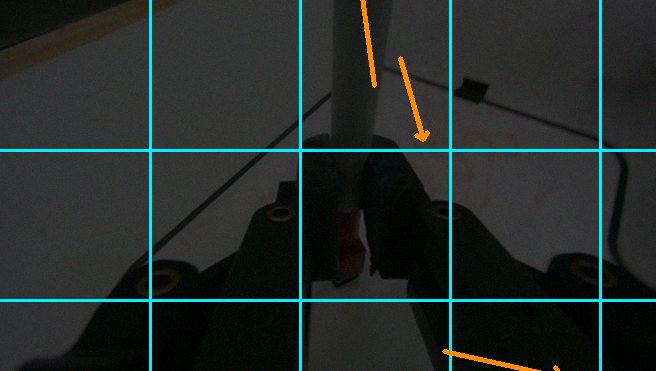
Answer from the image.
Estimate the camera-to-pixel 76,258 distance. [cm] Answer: 14.5cm
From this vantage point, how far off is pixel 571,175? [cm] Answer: 16.6cm
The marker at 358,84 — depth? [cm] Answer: 7.9cm
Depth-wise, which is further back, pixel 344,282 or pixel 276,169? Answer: pixel 276,169
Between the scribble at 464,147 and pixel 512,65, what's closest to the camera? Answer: the scribble at 464,147
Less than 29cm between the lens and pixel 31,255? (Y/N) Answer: Y
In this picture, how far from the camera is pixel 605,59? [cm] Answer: 23.9cm
